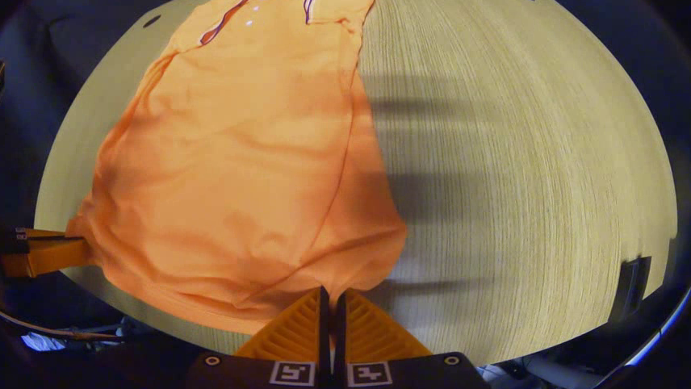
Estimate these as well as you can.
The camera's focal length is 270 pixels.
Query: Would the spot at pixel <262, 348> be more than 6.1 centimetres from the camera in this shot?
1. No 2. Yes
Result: 2. Yes
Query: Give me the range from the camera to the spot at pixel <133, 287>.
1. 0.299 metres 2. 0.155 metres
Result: 2. 0.155 metres
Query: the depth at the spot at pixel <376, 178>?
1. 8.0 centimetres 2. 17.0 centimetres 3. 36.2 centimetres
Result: 2. 17.0 centimetres
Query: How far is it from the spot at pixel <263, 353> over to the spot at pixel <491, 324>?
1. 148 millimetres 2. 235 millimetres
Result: 1. 148 millimetres
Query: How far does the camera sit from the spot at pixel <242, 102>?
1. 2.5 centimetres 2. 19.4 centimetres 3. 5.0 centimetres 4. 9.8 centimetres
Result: 2. 19.4 centimetres
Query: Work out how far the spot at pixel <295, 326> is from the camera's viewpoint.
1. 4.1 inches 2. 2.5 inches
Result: 1. 4.1 inches
